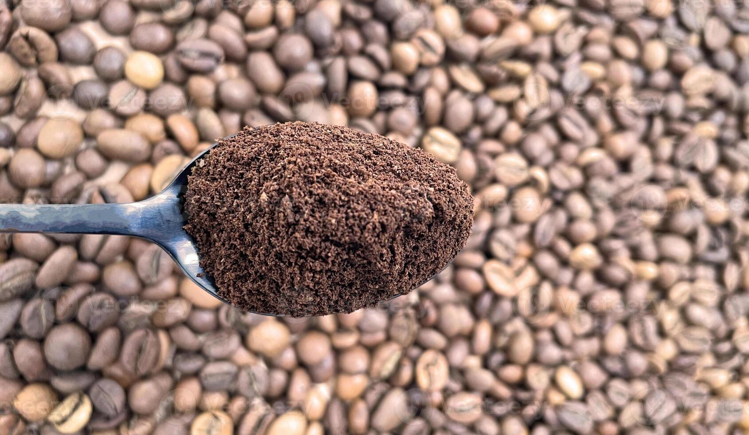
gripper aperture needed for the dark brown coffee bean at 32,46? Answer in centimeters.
0.8
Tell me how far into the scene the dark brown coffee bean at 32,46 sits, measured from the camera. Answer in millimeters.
110
